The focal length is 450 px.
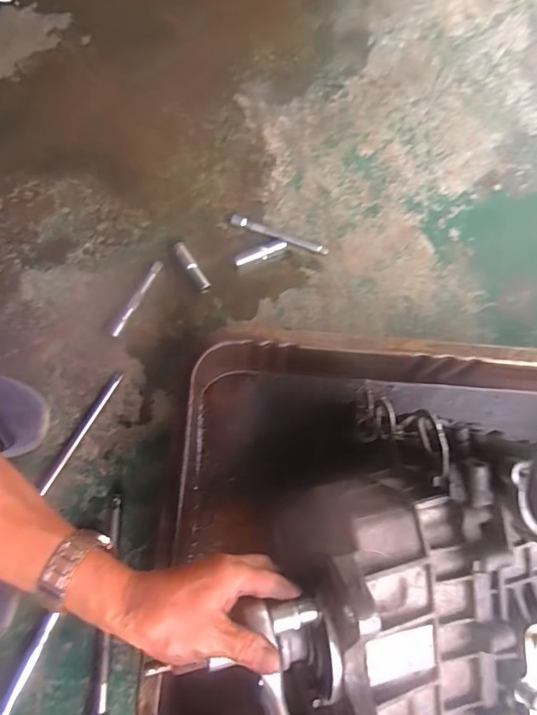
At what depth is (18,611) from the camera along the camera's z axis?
51.8 centimetres

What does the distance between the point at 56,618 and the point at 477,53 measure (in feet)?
3.61

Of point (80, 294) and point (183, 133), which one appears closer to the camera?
point (80, 294)

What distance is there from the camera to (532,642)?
1.257 ft

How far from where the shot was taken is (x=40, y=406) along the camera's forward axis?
56.3 centimetres

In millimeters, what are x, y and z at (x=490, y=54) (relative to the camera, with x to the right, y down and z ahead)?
(407, -557, 827)

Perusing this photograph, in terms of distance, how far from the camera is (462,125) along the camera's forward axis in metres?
0.78

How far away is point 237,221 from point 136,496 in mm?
413

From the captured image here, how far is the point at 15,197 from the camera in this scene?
664 millimetres

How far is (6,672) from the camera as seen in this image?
510mm

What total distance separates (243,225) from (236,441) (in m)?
0.32

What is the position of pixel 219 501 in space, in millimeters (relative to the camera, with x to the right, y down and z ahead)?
(-61, 179, 568)

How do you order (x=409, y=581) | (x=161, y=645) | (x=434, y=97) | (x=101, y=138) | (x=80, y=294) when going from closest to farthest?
(x=161, y=645) < (x=409, y=581) < (x=80, y=294) < (x=101, y=138) < (x=434, y=97)

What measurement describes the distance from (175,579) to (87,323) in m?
0.40

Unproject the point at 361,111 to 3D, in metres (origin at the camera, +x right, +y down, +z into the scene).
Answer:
(0.158, -0.418, 0.763)

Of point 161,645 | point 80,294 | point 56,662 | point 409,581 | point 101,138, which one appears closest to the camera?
point 161,645

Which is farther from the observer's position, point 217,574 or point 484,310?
point 484,310

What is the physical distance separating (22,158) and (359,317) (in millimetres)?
564

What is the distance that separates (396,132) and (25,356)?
680 millimetres

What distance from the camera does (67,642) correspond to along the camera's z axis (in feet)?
1.70

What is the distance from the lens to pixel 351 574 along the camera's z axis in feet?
1.16

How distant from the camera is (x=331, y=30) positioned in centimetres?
83.1
